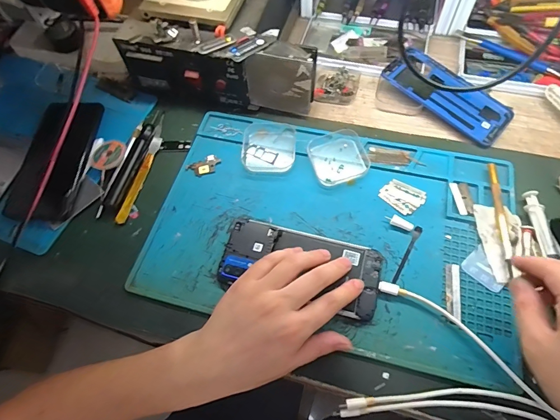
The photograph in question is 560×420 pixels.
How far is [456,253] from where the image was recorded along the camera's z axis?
364mm

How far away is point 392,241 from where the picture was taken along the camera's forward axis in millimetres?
374

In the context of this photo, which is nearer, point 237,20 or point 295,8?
point 237,20

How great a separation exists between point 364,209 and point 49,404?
0.35m

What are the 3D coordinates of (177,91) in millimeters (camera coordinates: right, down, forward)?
(-133, -154, 458)

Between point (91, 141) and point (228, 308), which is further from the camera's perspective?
point (91, 141)

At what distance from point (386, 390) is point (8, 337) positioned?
44.52 inches

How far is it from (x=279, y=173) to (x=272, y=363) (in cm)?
21.3

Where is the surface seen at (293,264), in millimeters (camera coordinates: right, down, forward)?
(12, 49, 322)

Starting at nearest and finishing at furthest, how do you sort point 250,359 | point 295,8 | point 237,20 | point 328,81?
point 250,359
point 237,20
point 328,81
point 295,8

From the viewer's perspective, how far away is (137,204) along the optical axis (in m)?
0.41

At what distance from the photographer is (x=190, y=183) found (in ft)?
1.38

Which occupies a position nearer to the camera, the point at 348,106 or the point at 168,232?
the point at 168,232

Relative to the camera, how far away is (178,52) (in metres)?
0.41

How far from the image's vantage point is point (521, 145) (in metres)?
0.43

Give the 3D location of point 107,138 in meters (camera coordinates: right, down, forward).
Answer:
(-0.219, -0.091, 0.451)

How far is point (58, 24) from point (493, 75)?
0.58m

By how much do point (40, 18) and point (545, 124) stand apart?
633 mm

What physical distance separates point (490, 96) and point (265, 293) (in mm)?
393

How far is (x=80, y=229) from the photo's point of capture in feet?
1.32

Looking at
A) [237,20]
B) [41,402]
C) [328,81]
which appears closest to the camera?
[41,402]

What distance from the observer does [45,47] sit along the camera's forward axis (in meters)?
0.54

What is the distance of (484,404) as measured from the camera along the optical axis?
0.963 ft
